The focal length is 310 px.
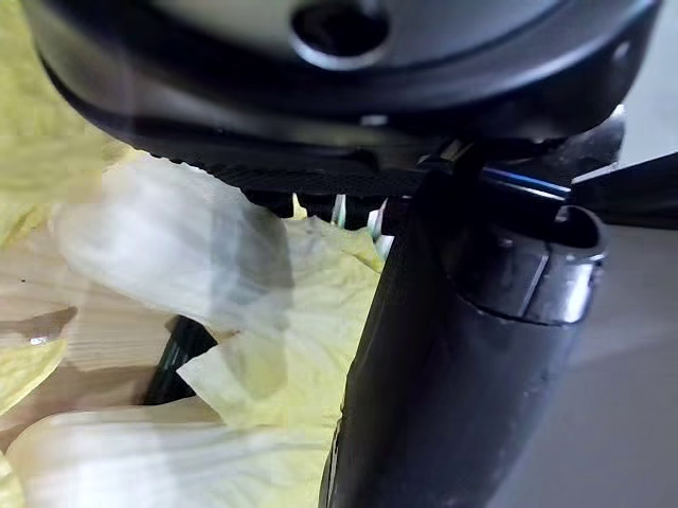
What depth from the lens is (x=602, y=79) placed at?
1.64 inches

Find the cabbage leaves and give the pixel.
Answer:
(213, 266)

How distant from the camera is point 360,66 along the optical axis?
4.1 centimetres

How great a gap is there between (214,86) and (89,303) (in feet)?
0.489

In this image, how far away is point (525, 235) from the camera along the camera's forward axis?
0.141ft

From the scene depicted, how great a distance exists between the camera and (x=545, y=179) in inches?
2.11

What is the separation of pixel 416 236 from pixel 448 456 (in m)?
0.039

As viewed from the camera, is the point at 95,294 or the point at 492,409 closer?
the point at 492,409

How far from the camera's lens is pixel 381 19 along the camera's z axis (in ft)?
0.124

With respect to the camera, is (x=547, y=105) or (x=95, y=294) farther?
(x=95, y=294)

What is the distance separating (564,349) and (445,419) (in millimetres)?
21

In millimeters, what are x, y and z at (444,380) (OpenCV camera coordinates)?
(15, 17, 50)

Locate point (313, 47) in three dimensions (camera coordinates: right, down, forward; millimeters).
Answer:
(-5, -28, 39)

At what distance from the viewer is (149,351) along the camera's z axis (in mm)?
164

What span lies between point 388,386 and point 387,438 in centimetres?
1.1

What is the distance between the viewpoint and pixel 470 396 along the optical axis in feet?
0.163

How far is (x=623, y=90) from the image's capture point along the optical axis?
1.75 inches
